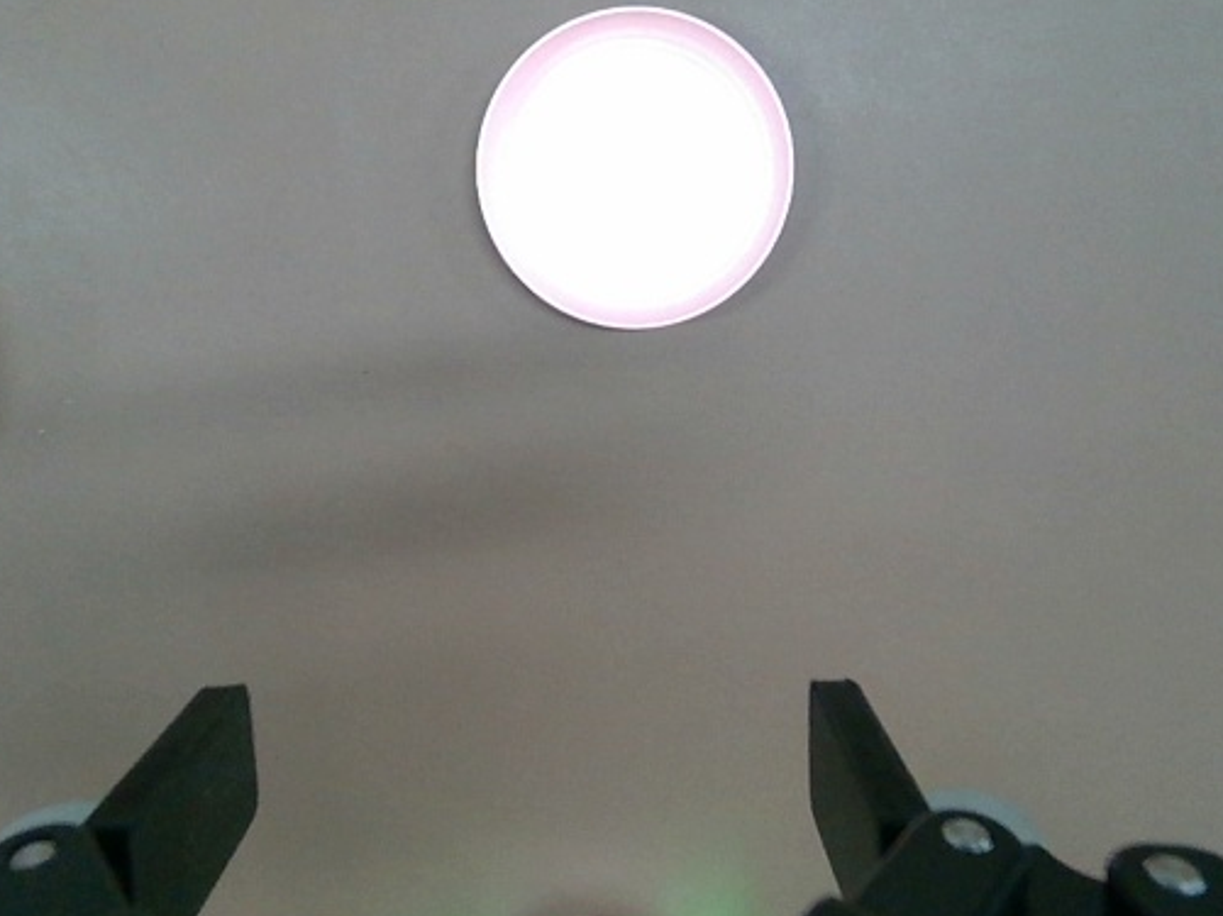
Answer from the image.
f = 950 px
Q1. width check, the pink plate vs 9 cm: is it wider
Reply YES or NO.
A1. YES.

